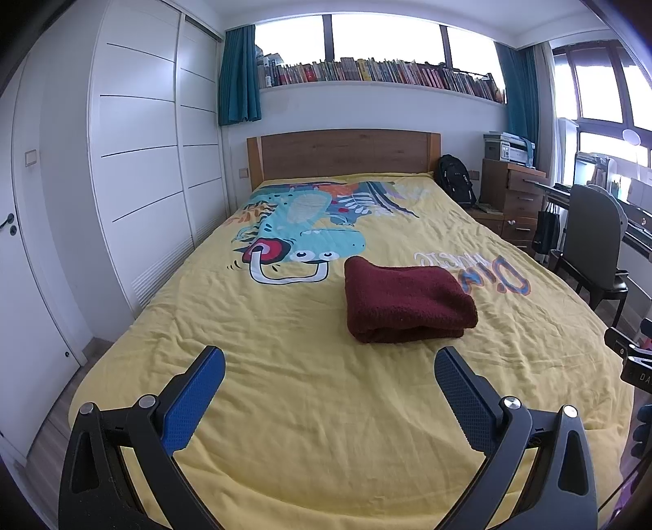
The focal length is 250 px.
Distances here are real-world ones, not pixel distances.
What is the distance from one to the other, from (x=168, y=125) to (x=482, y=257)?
1.637 metres

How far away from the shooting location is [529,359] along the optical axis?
0.348 m

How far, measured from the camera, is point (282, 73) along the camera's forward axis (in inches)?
58.37

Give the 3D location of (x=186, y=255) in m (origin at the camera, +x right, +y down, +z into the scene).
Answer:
(-0.850, -0.127, 1.338)

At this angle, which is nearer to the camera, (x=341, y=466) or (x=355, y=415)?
(x=341, y=466)

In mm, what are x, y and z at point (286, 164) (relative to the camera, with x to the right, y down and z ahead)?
(-311, -867, 1792)

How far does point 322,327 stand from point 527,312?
0.494 meters

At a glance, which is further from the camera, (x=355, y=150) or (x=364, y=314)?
(x=355, y=150)

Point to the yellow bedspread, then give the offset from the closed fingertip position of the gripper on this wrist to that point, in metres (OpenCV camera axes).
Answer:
(285, 387), offset (-0.065, 0.145, 0.240)

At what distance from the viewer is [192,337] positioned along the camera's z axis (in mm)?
475

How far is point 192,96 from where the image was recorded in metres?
1.154

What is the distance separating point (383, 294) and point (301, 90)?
1865 mm

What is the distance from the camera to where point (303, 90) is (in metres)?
1.550

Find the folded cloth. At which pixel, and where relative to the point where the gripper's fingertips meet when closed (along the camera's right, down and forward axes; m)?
(408, 304), offset (0.146, 0.016, 0.299)

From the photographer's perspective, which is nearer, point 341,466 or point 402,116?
point 341,466

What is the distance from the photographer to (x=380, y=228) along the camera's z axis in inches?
40.10

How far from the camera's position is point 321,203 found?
1373mm

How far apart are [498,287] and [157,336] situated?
2.865 feet

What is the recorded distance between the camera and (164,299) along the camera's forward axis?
618mm
